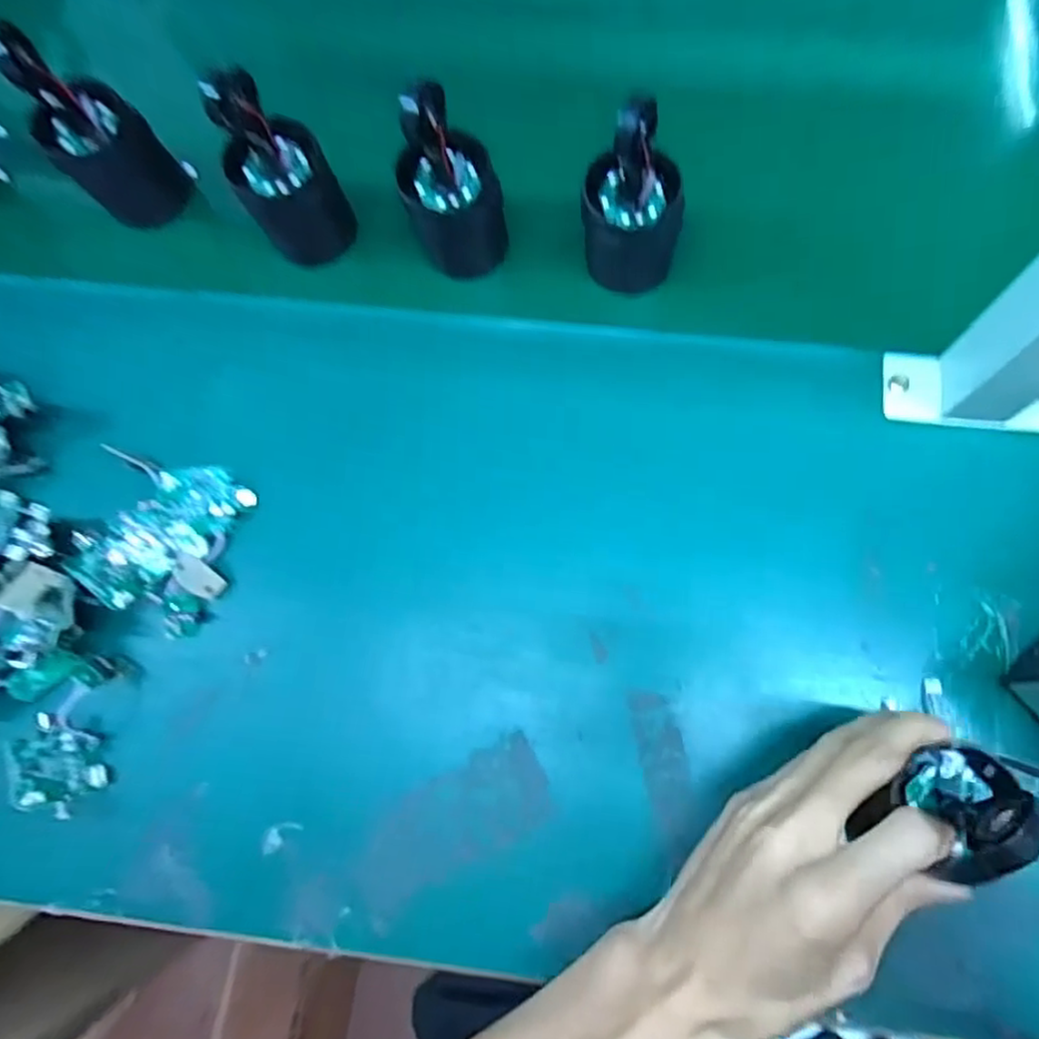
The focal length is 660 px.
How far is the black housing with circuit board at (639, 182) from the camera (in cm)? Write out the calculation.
Edge pixels: (634, 94), (634, 294)
Real size ≈ 10.9 cm
Size in the image = 294 − 94 = 200 px
Depth = focal length × real size / size in the image = 660 × 10.9 / 200 = 36.0 cm
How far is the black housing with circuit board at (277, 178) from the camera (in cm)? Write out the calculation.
Edge pixels: (217, 69), (332, 261)
Real size ≈ 12.9 cm
Size in the image = √((332 − 217)² + (261 − 69)²) = 224 px
Depth = focal length × real size / size in the image = 660 × 12.9 / 224 = 38.0 cm
